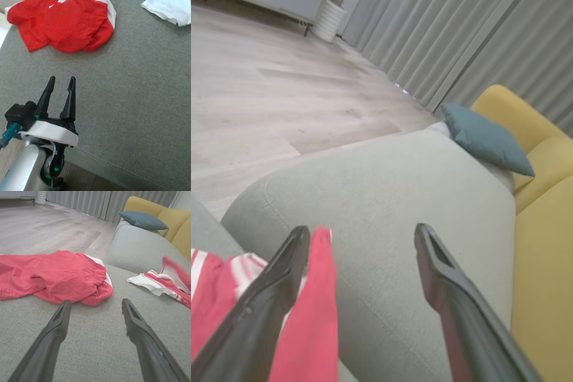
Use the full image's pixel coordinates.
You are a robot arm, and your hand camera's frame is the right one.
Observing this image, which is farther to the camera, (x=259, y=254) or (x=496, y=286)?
(x=496, y=286)

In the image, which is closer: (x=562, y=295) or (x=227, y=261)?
(x=227, y=261)

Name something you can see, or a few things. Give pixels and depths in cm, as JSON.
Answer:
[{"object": "blue pillow", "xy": [484, 140], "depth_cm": 136.2}]

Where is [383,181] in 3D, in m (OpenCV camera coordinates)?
(0.002, -0.022, 0.608)

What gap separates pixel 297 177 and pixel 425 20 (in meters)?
3.41

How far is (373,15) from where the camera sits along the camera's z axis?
135.21 inches

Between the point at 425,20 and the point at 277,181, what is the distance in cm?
344.3

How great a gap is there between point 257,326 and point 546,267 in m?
0.78

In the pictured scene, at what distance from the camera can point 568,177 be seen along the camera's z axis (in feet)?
3.71

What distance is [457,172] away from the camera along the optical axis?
96.6 cm

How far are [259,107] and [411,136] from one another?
2.485ft

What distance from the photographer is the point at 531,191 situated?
4.277 ft

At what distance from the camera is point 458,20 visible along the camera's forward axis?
3069mm

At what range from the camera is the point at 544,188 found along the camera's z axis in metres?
1.25

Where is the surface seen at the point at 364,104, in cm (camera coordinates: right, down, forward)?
(-14.4, -69.7, 217.2)

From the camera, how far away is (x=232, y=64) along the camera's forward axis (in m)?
1.41

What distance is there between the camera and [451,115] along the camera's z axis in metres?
1.50

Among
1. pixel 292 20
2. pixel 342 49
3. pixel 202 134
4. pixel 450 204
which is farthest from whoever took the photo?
pixel 342 49
